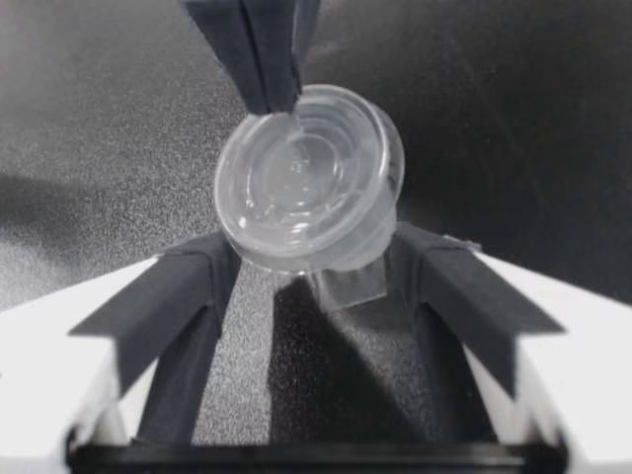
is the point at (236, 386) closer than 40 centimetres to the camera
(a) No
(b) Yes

(b) Yes

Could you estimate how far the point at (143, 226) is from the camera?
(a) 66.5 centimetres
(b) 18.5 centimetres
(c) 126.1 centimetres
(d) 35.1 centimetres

(b) 18.5 centimetres

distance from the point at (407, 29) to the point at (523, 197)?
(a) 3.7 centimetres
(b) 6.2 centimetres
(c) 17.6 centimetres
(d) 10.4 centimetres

(b) 6.2 centimetres

